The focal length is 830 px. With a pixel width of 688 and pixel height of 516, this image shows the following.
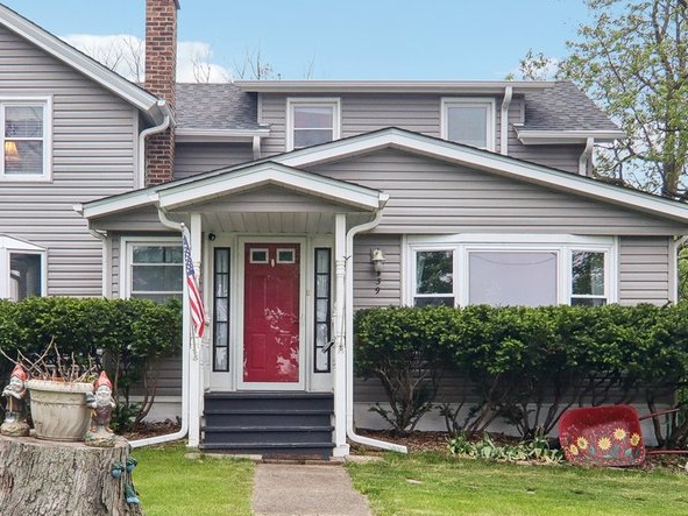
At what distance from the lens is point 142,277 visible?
13634mm

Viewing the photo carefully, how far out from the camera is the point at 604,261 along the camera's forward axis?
44.6 ft

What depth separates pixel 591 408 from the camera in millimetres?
12241

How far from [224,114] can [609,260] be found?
8230mm

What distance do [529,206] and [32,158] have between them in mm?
8443

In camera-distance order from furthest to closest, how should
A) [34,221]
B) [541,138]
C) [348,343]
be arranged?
1. [541,138]
2. [34,221]
3. [348,343]

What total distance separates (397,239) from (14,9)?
763 centimetres

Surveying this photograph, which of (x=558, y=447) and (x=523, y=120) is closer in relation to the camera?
(x=558, y=447)

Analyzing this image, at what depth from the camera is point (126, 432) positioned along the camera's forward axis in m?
11.9

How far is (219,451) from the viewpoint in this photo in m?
11.0

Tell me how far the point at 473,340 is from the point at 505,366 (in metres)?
0.58

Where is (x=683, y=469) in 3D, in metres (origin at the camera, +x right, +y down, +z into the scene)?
(4.79, 3.05, 11.90)

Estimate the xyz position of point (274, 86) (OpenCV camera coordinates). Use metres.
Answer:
(-1.41, -3.23, 16.72)

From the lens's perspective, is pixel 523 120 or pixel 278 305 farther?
pixel 523 120

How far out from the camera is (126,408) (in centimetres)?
1229

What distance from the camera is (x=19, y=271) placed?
14.2 metres

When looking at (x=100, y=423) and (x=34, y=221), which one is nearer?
(x=100, y=423)

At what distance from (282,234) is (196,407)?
3.27 metres

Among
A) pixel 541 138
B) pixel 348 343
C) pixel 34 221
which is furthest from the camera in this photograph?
pixel 541 138

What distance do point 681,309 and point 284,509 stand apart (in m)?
7.21

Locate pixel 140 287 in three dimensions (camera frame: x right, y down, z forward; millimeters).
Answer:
(-3391, 517, 13626)

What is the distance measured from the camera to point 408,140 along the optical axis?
43.8 feet

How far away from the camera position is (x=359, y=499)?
27.0ft
